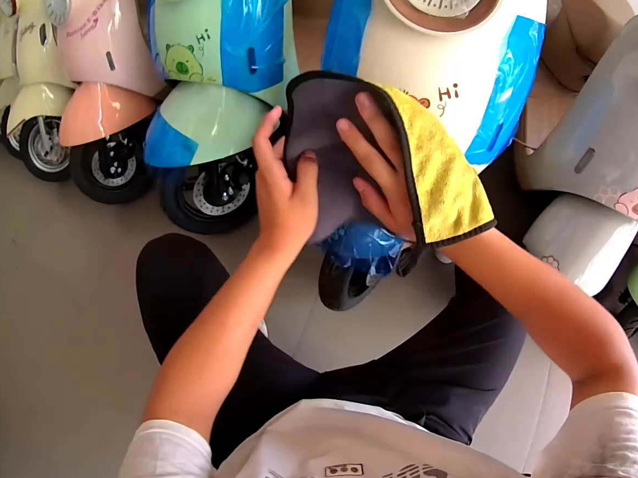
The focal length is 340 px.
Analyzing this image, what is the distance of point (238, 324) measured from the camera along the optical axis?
0.365 metres

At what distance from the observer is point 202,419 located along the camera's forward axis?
34.3 centimetres

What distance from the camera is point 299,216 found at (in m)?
0.361

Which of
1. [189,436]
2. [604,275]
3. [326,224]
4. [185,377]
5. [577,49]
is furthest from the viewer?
[577,49]

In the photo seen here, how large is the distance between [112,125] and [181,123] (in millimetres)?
448

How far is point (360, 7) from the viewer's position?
42.9 centimetres

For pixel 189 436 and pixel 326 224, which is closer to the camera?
pixel 189 436

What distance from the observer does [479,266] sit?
12.57 inches

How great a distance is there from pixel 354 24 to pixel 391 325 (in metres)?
0.803

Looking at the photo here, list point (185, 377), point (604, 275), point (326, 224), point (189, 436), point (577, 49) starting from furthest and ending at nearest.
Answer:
point (577, 49), point (604, 275), point (326, 224), point (185, 377), point (189, 436)

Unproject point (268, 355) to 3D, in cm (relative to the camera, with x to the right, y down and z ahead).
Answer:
(-8.6, 18.9, 52.6)

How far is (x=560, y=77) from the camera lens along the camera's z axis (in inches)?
29.10

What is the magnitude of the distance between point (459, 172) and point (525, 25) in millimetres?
294

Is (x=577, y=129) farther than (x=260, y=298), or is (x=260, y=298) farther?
(x=577, y=129)

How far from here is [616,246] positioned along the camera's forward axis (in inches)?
20.07

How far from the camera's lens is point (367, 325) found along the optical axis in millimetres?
960

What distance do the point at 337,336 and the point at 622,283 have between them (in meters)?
0.943

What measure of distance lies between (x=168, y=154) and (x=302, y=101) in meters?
0.602

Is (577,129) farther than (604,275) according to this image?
No

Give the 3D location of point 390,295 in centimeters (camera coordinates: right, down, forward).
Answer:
(21.1, 17.1, 98.0)

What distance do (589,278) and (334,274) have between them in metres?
0.602

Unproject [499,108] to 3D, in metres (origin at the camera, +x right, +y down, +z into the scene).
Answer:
(0.285, -0.214, 0.456)

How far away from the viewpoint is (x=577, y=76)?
27.30 inches
